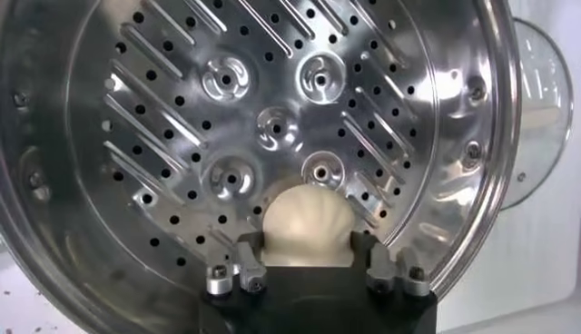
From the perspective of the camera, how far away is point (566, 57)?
457 millimetres

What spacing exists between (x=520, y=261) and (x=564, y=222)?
0.346ft

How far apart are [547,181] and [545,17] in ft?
0.836

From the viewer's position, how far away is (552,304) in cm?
53.4

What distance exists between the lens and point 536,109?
460mm

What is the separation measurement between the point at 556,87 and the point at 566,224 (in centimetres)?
24.0

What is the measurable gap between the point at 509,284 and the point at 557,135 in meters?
0.260

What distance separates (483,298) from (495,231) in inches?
4.60

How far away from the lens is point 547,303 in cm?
53.5

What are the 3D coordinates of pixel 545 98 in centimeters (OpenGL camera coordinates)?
(39.3, 10.9, -46.0)

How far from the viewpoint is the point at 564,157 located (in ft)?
1.604

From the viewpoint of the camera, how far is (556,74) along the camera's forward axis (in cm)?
45.7

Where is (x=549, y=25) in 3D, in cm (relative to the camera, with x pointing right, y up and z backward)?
(38.4, 21.3, -44.3)

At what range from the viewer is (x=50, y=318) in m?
0.338

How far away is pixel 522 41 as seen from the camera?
434mm

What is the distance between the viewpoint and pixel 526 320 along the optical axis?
0.503m

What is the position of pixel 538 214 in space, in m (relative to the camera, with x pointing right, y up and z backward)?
(0.413, -0.078, -0.497)
